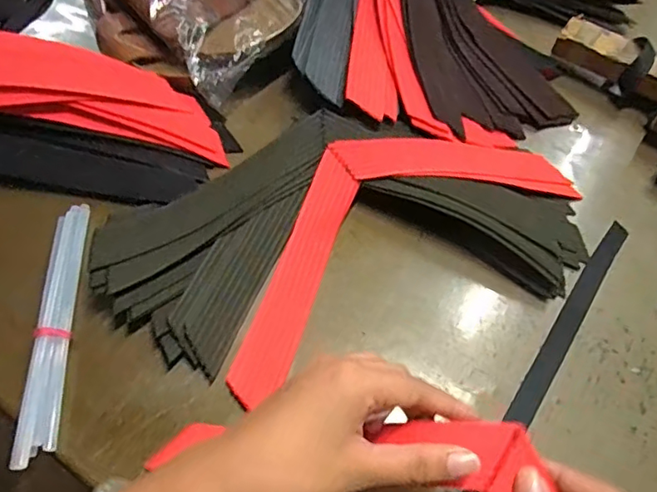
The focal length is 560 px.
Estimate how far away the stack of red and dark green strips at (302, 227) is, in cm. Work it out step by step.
Endpoints: (113, 312), (547, 161)
True size ~ 34.4 cm
Apparent size = sqrt((547 - 113)**2 + (312 - 161)**2) = 460 px
Distance = focal length * true size / apparent size = 560 * 34.4 / 460 = 41.9 cm
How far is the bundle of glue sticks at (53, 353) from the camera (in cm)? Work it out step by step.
Endpoints: (79, 205), (28, 465)
True size ~ 17.8 cm
Apparent size = sqrt((79 - 28)**2 + (465 - 205)**2) = 265 px
Distance = focal length * true size / apparent size = 560 * 17.8 / 265 = 37.6 cm
